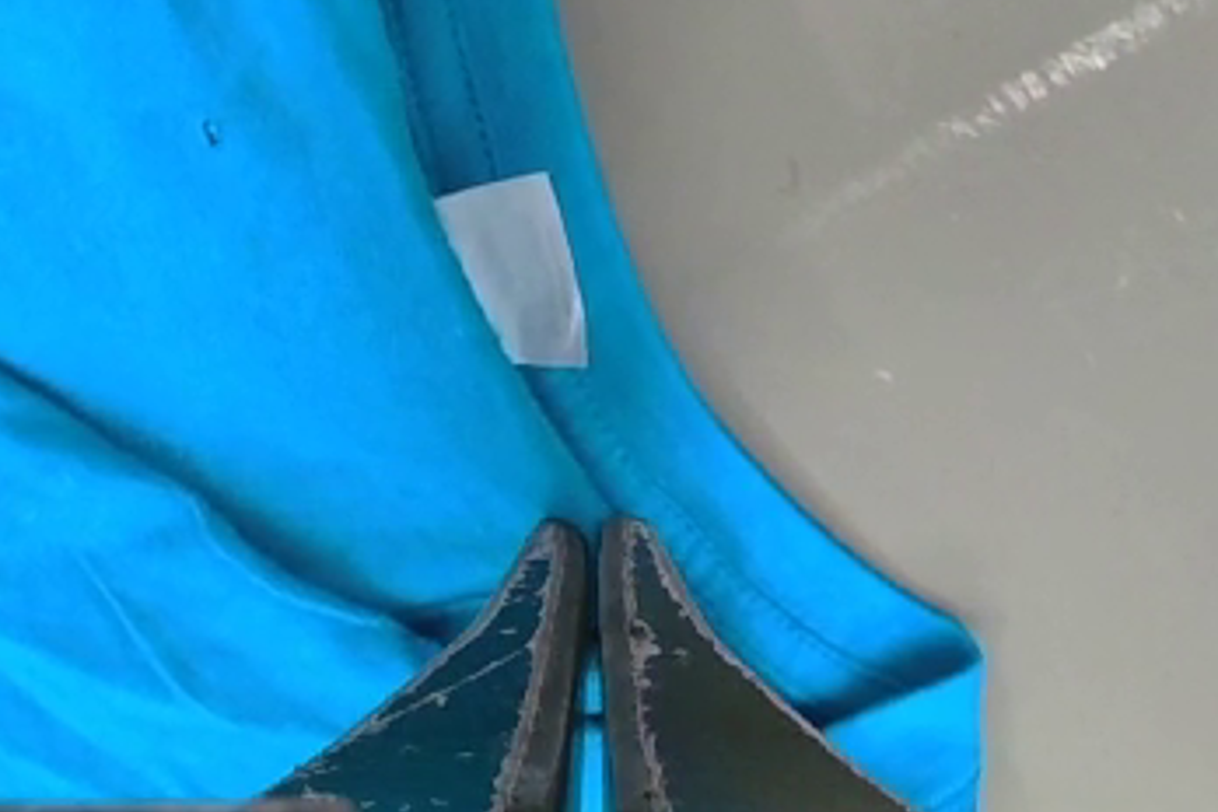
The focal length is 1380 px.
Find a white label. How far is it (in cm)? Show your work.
Pixel: (509, 236)
Edge pixels: (490, 182), (545, 366)
Span in the image = √((545 − 490)² + (366 − 182)²) = 192 px
Physical span ≈ 2.6 cm
Distance from the camera = focal length × physical span ÷ span in the image = 1380 × 2.6 ÷ 192 = 18.7 cm
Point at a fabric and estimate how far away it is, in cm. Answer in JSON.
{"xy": [36, 418], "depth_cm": 19.0}
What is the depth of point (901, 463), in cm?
19.9
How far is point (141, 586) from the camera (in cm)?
19.4
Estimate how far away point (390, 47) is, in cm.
17.0
